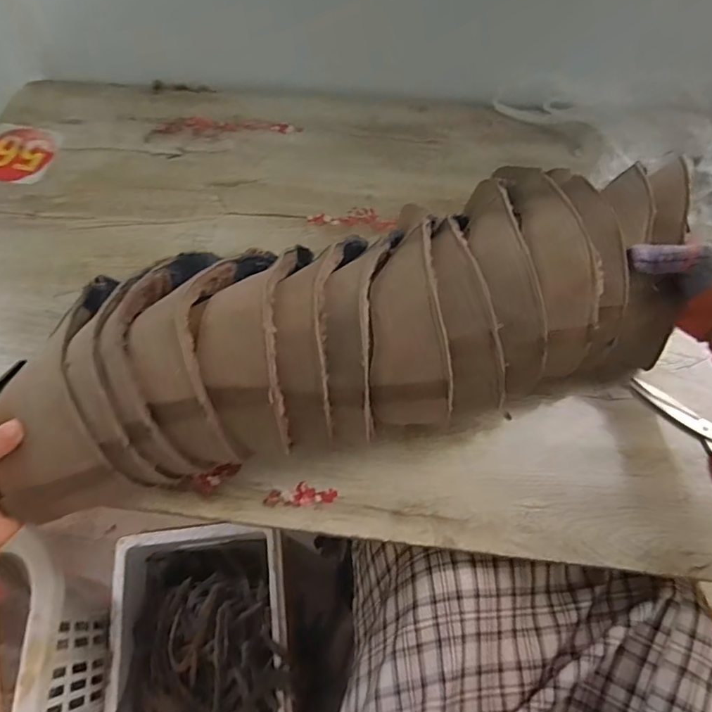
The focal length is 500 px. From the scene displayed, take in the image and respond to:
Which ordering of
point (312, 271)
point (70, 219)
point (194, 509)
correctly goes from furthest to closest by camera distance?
point (70, 219) > point (194, 509) > point (312, 271)

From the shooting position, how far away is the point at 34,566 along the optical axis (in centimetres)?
52.4

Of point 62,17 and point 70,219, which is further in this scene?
point 62,17

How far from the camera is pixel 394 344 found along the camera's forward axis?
15.41 inches

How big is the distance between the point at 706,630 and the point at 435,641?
249 mm

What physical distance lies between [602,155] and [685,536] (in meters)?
0.473

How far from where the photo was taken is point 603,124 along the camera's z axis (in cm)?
71.7

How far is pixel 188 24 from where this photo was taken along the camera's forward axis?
0.713 metres

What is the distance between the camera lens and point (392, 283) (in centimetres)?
39.7

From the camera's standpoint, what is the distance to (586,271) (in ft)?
1.390

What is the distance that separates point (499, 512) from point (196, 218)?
0.483m

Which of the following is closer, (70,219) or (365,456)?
(365,456)

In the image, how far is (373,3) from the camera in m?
0.664

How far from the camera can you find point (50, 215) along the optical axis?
2.018 feet

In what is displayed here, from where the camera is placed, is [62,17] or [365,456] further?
[62,17]

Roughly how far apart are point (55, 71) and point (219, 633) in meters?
0.874

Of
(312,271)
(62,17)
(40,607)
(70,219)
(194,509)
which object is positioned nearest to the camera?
(312,271)

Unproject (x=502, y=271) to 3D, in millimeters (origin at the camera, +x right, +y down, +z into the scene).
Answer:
(112, -66, 394)

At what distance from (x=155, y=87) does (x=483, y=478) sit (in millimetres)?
724

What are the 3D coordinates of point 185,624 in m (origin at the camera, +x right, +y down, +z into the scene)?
(-0.266, 0.416, 0.752)

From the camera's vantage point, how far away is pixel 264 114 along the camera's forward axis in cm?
73.5

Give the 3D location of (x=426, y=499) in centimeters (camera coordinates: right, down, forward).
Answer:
(6.4, 13.3, 46.8)

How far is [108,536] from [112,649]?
26.8 cm
